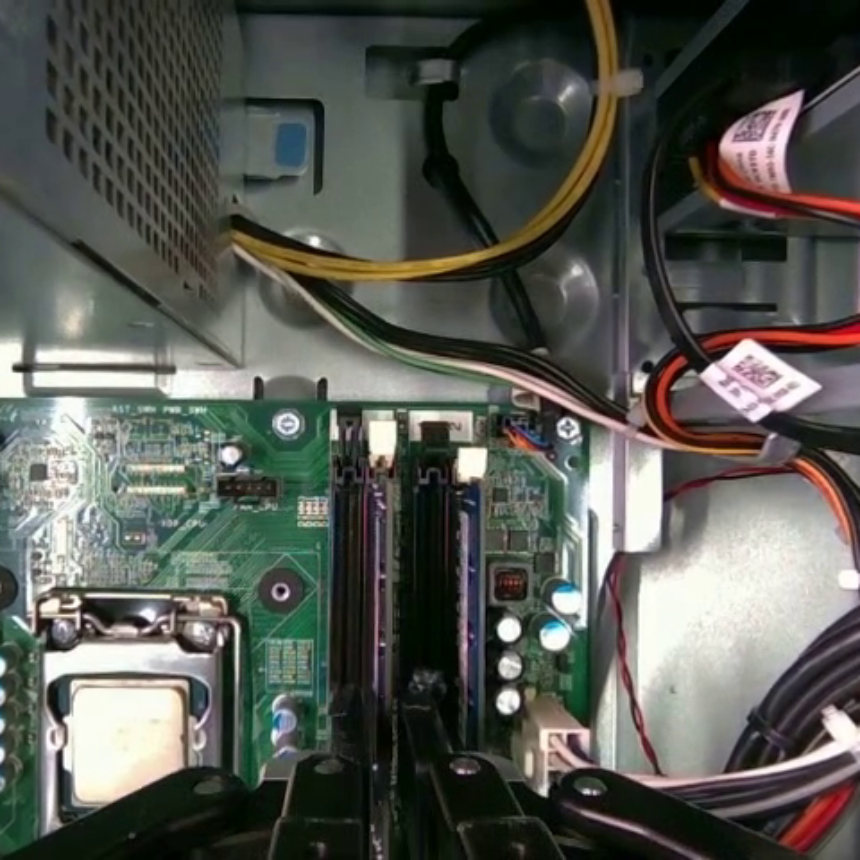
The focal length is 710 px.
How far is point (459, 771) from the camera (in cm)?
11.0
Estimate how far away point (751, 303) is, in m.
0.19
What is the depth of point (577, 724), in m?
0.16
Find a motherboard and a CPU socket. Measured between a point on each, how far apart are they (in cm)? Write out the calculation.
Motherboard: pixel (45, 604), depth ≈ 18.1 cm
CPU socket: pixel (140, 670), depth ≈ 17.8 cm
Offset in the image plane ≈ 3.0 cm
Depth offset = 18.1 − 17.8 = 0.3 cm
Total distance = √(offset in the image plane² + depth offset²) = √(3.0² + 0.3²) = 3.0 cm
